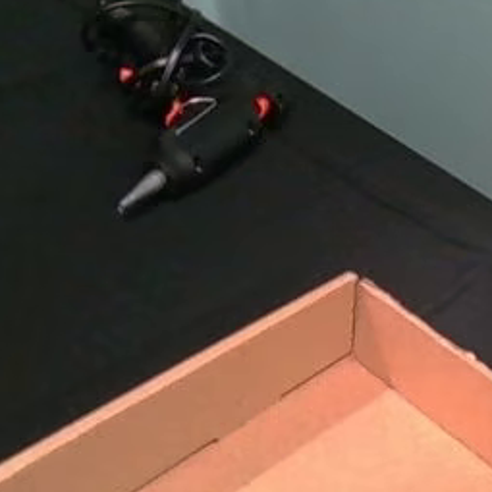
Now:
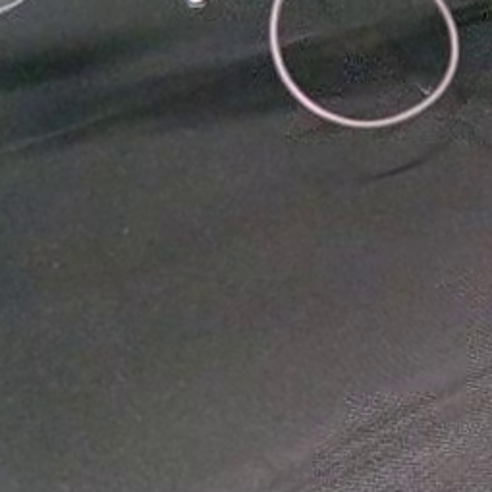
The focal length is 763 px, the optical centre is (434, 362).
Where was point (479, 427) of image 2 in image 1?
out of view
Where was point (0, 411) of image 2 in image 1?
out of view
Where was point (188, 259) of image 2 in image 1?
out of view
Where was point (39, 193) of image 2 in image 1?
out of view
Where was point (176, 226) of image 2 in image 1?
out of view
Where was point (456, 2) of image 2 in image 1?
out of view
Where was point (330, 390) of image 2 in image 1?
out of view
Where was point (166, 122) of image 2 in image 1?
out of view
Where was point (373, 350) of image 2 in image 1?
out of view
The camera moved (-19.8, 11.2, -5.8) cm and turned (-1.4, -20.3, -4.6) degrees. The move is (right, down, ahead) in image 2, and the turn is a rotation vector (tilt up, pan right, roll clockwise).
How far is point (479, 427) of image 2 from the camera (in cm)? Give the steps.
Same point in image 1: out of view, so can't triangulate
Estimated depth ≈ 25.3 cm
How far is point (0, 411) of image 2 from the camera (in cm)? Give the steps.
Same point in image 1: out of view, so can't triangulate
Estimated depth ≈ 27.0 cm
